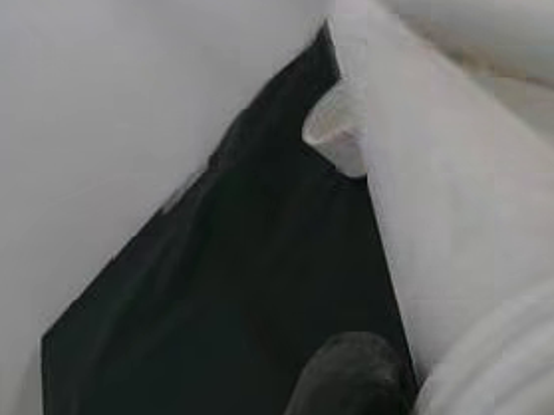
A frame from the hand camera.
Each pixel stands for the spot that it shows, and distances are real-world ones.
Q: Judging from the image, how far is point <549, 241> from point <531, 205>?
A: 0.9 cm
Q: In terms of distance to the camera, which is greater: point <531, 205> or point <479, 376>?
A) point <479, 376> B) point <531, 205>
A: B) point <531, 205>
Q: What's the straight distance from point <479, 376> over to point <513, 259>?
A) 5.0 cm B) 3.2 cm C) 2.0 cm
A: C) 2.0 cm
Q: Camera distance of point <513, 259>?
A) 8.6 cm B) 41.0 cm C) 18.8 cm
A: A) 8.6 cm
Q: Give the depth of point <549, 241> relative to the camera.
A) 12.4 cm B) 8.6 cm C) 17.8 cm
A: B) 8.6 cm
